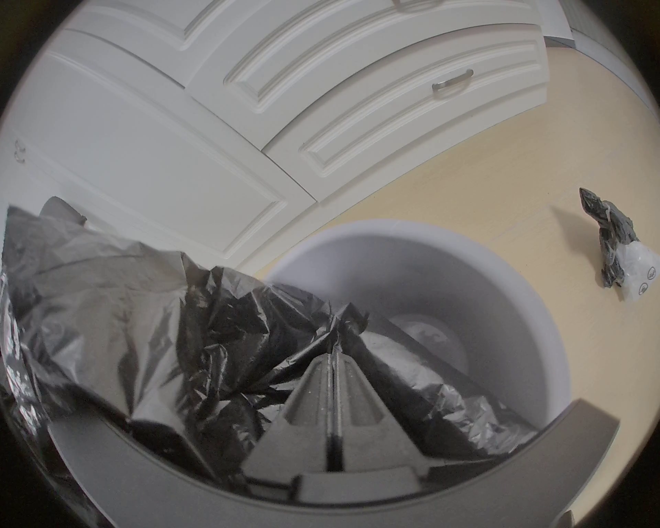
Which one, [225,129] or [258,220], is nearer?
[225,129]

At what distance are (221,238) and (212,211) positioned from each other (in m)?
0.098

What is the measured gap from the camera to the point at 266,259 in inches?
23.09

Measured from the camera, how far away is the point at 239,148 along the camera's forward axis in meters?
0.281

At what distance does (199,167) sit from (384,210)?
1.387ft

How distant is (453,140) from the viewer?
1.068 feet

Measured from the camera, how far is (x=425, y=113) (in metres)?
0.266

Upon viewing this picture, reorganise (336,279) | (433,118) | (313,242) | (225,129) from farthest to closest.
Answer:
(433,118) → (225,129) → (336,279) → (313,242)

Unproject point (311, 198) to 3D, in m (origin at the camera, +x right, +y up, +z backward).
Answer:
(-0.044, 0.161, -0.419)

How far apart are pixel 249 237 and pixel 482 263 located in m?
0.520

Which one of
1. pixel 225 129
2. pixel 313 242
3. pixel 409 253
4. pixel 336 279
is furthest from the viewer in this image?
pixel 225 129

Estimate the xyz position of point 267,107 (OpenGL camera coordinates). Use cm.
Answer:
(-10.4, 26.3, -22.7)

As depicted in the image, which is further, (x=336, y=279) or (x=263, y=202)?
(x=263, y=202)

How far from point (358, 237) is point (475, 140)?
19.47 inches

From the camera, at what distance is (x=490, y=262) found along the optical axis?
5.8cm

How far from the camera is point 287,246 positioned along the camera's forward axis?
555 mm

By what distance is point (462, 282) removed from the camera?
7.7 cm

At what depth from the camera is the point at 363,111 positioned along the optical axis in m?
0.264

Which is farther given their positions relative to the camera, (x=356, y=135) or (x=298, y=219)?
(x=298, y=219)

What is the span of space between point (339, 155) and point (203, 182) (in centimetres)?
30.0

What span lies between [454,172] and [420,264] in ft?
1.255

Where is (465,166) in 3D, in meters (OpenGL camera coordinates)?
(0.307, 0.221, -0.310)

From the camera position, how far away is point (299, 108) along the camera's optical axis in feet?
0.788
